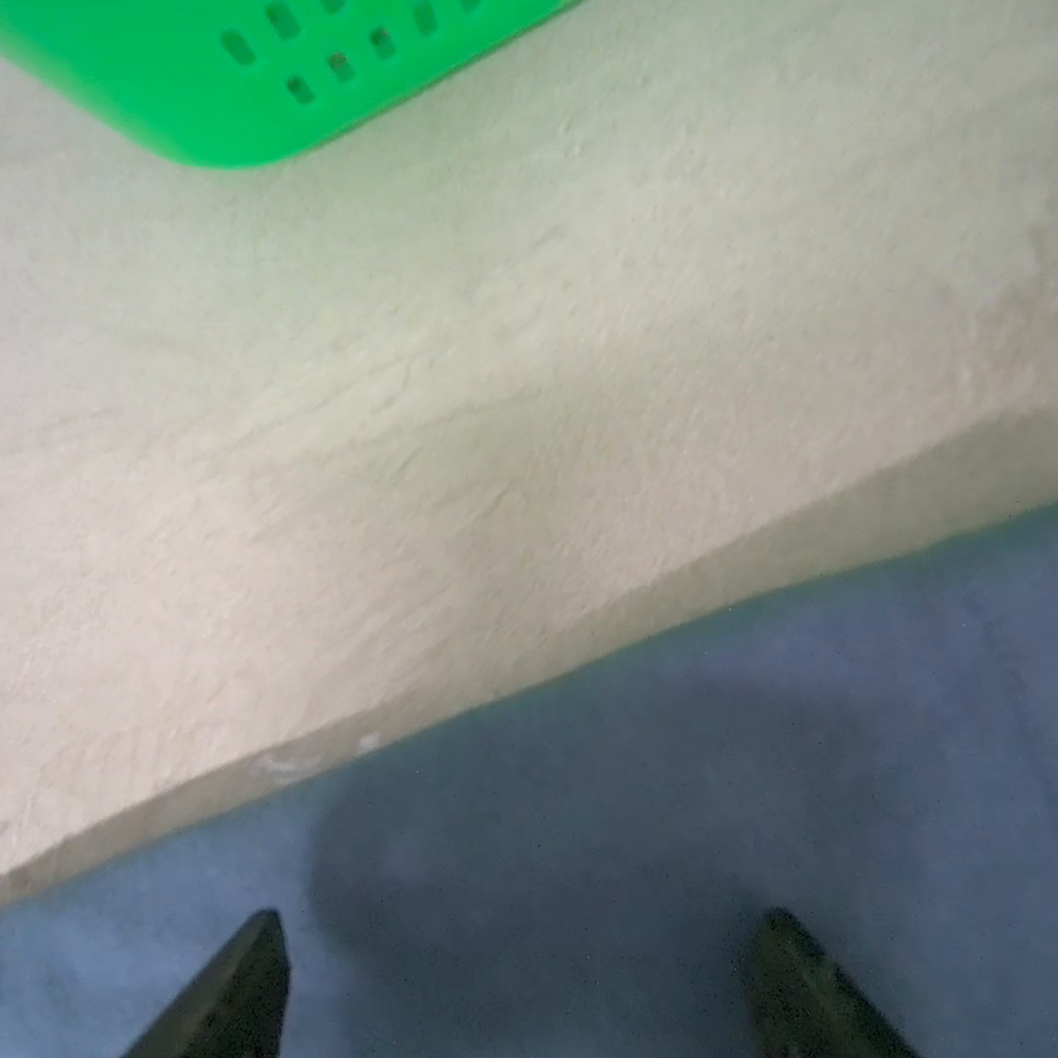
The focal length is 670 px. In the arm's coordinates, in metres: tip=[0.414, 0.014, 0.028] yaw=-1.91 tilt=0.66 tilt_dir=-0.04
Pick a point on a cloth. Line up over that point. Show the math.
Cloth: at (817, 772)
Spot straight below the gripper: (523, 953)
Error right in the image ~ 0.043 m
Error up in the image ~ 0.026 m
Image right, in the arm's axes = (cos(yaw), sin(yaw)) = (cos(-1.91), sin(-1.91)) = (-0.333, -0.943)
Image up, in the arm's axes = (-sin(yaw), cos(yaw)) = (0.943, -0.333)
Move = error right * image right + error up * image up = 0.043 * (-0.333, -0.943) + 0.026 * (0.943, -0.333) = (0.010, -0.049) m
Target = tip + move = (0.414, 0.014) + (0.010, -0.049) = (0.424, -0.035) m
Distance to move = sqrt(0.010**2 + (-0.049)**2) = 0.050 m
Lined up already (within 0.02 m)? 0.050 >= 0.02, so no
